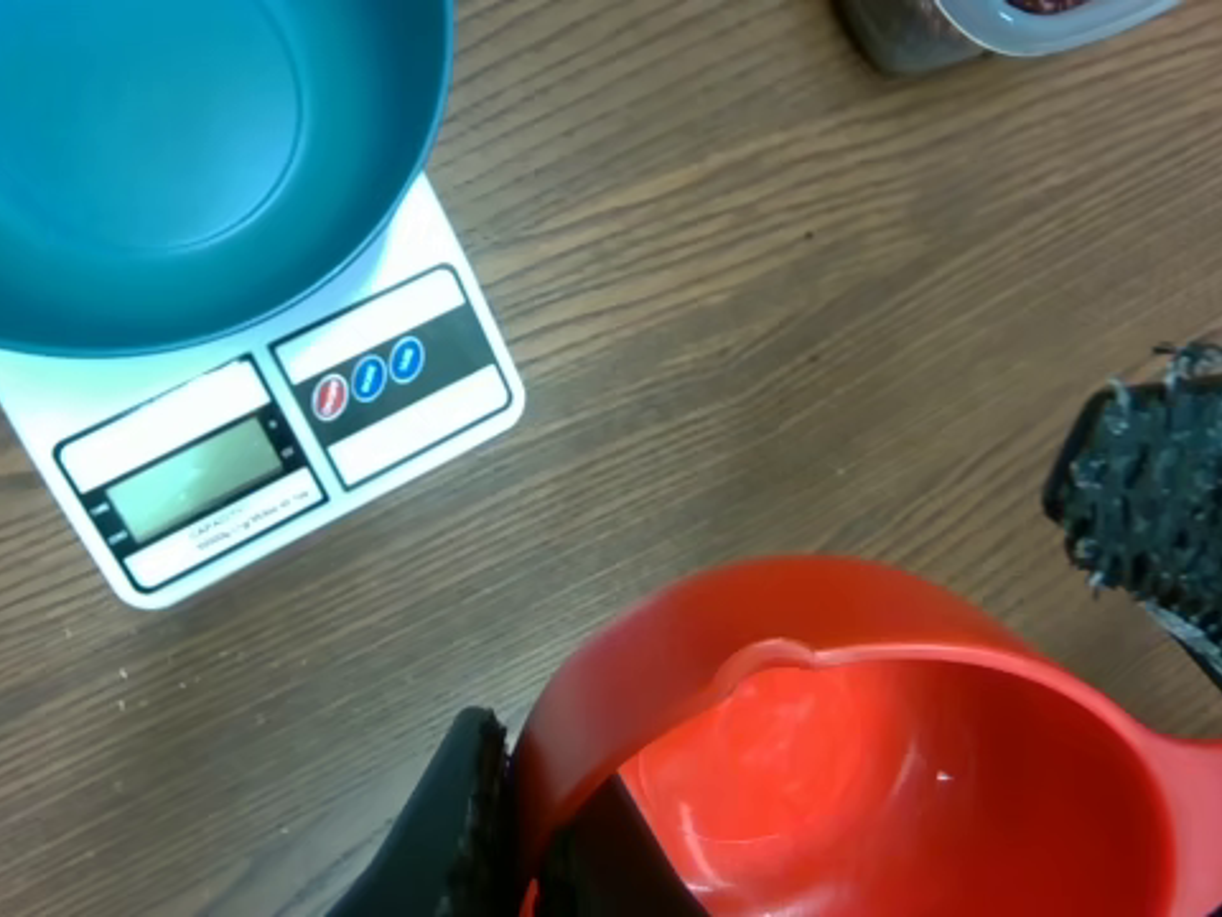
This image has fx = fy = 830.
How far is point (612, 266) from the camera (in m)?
0.322
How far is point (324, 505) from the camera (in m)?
0.281
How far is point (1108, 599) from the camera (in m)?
0.388
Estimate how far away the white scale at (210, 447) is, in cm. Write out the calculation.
Physical span: about 15.0 cm
Opposite edges: (49, 485), (474, 282)
Span in pixels = sqrt((474 - 49)^2 + (485 - 282)^2) = 471 px
Depth = focal length * physical span / span in pixels = 830 * 15.0 / 471 = 26.4 cm
